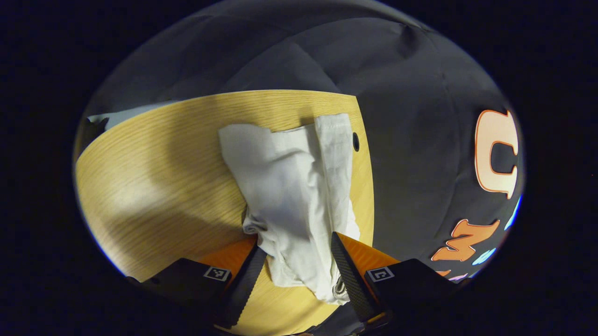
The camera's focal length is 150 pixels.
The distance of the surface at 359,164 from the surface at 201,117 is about 36.6cm.
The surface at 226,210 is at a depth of 10.2cm.
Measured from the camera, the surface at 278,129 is 15.1cm away.
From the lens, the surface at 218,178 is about 9.9cm away.
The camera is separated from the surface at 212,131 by 9.6cm.
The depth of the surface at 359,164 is 36.8cm.
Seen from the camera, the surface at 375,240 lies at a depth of 65.8cm.
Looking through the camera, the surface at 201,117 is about 8.7cm away.
